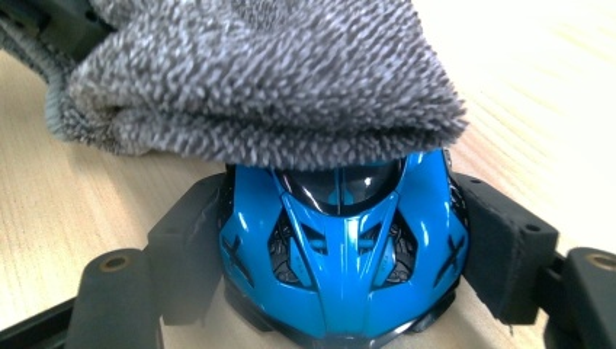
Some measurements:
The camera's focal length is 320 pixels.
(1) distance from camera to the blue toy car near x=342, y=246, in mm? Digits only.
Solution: 73
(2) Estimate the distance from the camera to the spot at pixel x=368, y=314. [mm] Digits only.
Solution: 76
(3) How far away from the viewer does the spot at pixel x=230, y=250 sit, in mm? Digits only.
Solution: 73
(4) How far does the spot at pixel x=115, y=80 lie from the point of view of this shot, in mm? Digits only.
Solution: 69
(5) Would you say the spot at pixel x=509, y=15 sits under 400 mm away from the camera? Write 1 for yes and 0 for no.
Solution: 1
